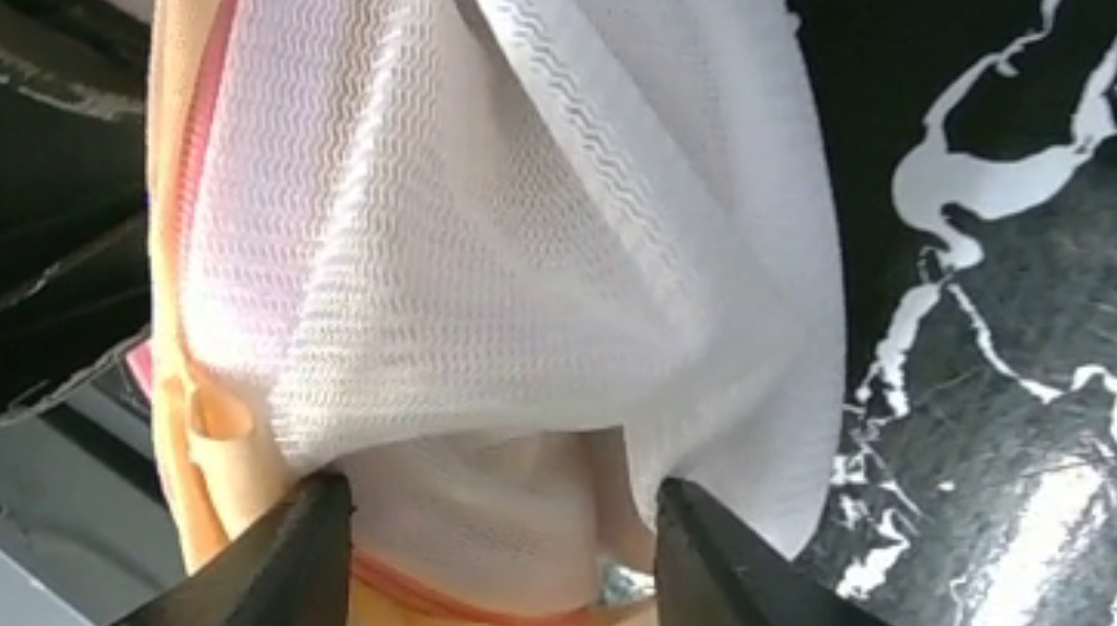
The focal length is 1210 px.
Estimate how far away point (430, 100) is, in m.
0.122
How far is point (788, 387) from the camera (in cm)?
14.9
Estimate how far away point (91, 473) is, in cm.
41.2
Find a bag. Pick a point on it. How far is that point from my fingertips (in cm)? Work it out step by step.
Where the fingertips would meet: pixel (494, 501), depth ≈ 14.9 cm
Bag: pixel (492, 208), depth ≈ 12.7 cm
Ahead = object depth − fingertip depth = 12.7 − 14.9 = -2.2 cm
Right of the fingertips ≈ 0.0 cm
Down from the fingertips ≈ -3.4 cm
Straight-line distance = √(ahead² + right² + down²) = √((-2.2)² + 0.0² + (-3.4)²) = 4.0 cm
